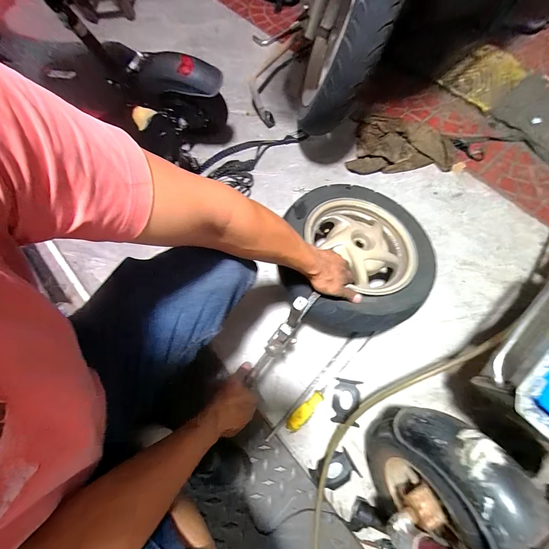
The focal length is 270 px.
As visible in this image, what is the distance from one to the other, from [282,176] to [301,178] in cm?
6.7

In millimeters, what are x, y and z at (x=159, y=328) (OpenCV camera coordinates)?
(-174, 82, 407)

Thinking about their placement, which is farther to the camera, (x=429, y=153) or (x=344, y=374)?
(x=429, y=153)

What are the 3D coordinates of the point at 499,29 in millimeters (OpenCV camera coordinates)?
(916, -998, 1094)

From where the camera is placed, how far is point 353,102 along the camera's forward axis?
0.662 meters

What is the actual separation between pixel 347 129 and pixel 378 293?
612mm

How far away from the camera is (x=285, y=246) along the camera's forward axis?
41.0 centimetres

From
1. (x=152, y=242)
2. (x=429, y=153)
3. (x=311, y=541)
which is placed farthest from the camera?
(x=429, y=153)

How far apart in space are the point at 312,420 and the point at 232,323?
331 millimetres

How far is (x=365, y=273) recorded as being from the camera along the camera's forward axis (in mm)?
624

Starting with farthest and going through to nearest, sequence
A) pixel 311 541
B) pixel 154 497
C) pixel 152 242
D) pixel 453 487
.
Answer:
pixel 311 541, pixel 453 487, pixel 154 497, pixel 152 242

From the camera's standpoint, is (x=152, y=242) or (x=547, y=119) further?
(x=547, y=119)

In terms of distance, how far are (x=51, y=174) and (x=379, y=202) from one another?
0.691m

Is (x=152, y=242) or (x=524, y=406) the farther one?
(x=524, y=406)

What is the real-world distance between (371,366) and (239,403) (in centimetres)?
38.7

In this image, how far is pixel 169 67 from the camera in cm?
68.6

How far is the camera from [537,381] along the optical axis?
16.58 inches

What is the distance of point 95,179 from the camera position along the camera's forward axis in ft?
0.640

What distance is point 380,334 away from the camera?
2.350 feet

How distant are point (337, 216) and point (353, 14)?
409mm

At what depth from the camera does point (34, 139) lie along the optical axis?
0.162 m

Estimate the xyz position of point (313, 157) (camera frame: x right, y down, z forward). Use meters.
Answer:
(0.131, -0.393, 0.906)

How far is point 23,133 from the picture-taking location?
0.157 metres
